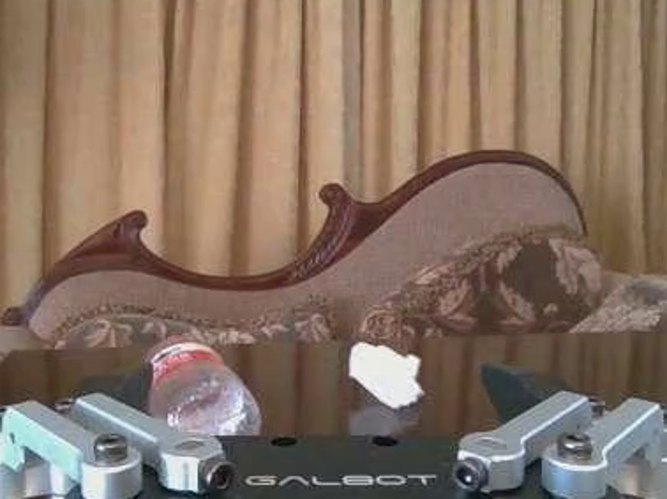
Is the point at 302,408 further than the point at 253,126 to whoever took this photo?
No

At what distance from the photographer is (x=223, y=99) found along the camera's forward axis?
2407 mm

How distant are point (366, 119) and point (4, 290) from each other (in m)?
1.420

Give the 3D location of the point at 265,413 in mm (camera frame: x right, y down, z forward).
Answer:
(-53, 127, 544)

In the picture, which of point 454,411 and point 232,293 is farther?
point 232,293

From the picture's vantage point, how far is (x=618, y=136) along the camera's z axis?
2.855 metres

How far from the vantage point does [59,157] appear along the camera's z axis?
7.567 feet

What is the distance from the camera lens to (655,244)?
2.961m

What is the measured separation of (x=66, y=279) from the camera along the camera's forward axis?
180.7 centimetres

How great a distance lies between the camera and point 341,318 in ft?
6.123

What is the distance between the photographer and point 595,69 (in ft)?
9.289

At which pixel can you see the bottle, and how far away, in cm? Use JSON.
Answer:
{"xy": [203, 388], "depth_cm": 44.4}

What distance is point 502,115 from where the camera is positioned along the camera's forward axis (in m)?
2.732

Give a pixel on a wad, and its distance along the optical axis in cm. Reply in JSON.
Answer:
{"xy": [385, 374], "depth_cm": 59.9}

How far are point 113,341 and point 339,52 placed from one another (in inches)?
54.79

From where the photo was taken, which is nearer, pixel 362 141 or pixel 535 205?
pixel 535 205

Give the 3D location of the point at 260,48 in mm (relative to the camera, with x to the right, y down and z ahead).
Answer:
(-261, -721, 2447)

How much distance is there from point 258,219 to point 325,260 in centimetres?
55.9

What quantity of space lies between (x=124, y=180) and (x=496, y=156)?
1241 millimetres
